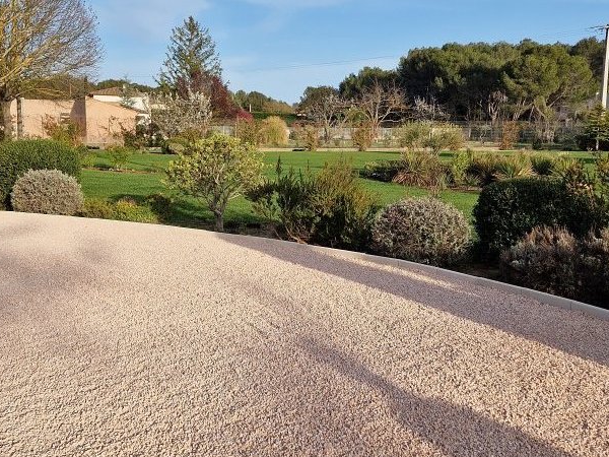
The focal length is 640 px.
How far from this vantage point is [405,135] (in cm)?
2364

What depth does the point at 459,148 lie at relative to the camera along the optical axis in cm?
2482

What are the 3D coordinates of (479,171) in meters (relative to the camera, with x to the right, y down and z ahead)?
(4.63, -1.52, 16.98)

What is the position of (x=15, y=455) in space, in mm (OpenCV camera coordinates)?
(-1414, 1111, 3138)

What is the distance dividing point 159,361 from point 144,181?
44.3 feet

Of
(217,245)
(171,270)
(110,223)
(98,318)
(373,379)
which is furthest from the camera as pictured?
(110,223)

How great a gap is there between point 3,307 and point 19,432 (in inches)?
109

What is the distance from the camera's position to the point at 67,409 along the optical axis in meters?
3.64

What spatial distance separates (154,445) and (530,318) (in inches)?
136

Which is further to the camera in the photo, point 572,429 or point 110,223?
point 110,223

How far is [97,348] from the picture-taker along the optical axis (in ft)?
15.4

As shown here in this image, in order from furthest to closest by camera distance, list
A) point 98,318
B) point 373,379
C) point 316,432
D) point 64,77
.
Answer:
point 64,77
point 98,318
point 373,379
point 316,432

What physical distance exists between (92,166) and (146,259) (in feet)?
50.3

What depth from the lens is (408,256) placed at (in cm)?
779

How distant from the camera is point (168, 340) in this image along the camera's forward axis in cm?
486

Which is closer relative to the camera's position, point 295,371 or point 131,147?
point 295,371

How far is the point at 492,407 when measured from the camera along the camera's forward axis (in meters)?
3.63

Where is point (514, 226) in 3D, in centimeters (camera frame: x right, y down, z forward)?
(241, -2, 739)

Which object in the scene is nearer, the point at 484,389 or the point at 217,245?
the point at 484,389

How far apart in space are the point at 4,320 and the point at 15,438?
7.80 feet

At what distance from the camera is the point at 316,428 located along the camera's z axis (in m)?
3.40

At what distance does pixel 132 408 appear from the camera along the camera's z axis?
365 cm

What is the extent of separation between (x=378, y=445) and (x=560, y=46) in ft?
208
